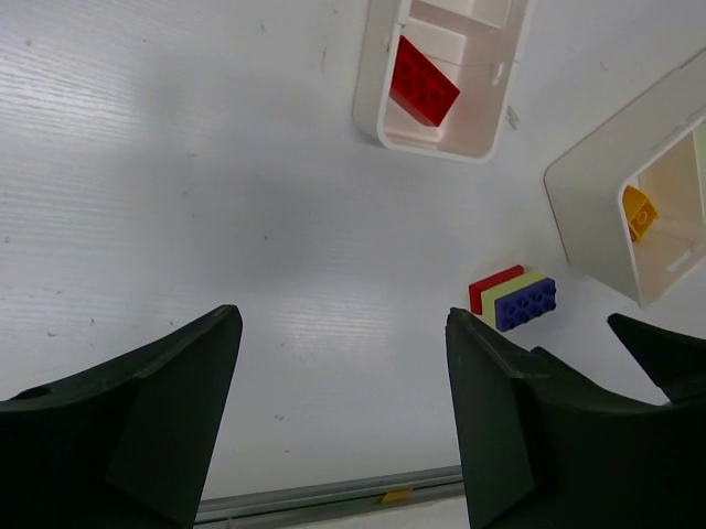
If one person said the red lego at x=423, y=90 is left of the lime green lego at x=531, y=278 and another said the lime green lego at x=531, y=278 is left of the red lego at x=423, y=90, which claim would be wrong, the second claim or the first claim? Answer: The second claim
To narrow the gap between the lime green lego at x=531, y=278 and the red lego at x=423, y=90 by nudging only the red lego at x=423, y=90, which side of the red lego at x=423, y=90 do you touch, left or right, in the camera's view? Answer: Left
Suppose a robot must pull the narrow white container at x=471, y=39, not push it, so it lines up with the image centre. Which side of the narrow white container at x=471, y=39 should the gripper hold, right or left? Answer: Left
